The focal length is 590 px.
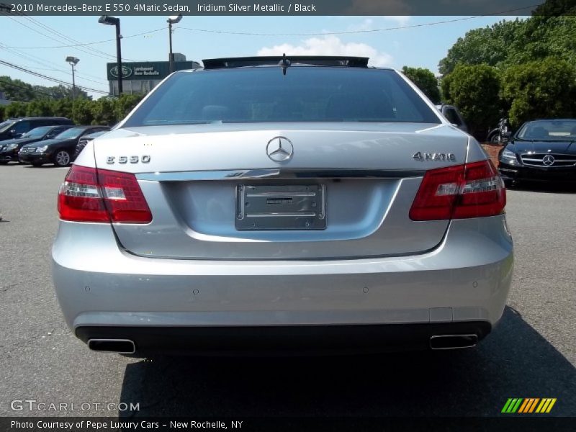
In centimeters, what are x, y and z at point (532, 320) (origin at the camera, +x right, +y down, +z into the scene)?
(167, 72, 405)

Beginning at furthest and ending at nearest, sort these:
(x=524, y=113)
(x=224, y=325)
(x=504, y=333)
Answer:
(x=524, y=113) → (x=504, y=333) → (x=224, y=325)

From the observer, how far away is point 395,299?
238 cm

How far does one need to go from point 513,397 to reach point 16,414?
242 cm

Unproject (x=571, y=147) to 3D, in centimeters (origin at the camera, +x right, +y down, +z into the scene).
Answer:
(542, -130, 1134)

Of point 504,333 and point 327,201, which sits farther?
point 504,333

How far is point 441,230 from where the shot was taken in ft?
8.09

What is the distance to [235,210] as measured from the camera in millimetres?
2447

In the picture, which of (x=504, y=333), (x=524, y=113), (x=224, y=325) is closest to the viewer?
(x=224, y=325)

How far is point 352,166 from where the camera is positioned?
2.43 meters

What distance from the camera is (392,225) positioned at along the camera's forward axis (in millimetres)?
2436

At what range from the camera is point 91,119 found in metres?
41.5

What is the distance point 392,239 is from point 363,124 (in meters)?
0.59

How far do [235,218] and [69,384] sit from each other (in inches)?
57.8

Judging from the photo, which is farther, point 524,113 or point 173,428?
point 524,113

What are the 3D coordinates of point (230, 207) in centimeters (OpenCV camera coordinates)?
(-24, -4, 245)

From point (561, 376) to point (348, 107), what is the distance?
183cm

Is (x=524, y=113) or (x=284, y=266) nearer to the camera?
(x=284, y=266)

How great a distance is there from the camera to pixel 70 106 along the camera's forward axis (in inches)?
1811

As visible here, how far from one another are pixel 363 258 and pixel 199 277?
67 cm

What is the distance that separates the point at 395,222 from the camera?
2.44m

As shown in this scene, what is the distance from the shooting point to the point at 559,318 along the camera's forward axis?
4094 millimetres

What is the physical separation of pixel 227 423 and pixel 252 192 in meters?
1.11
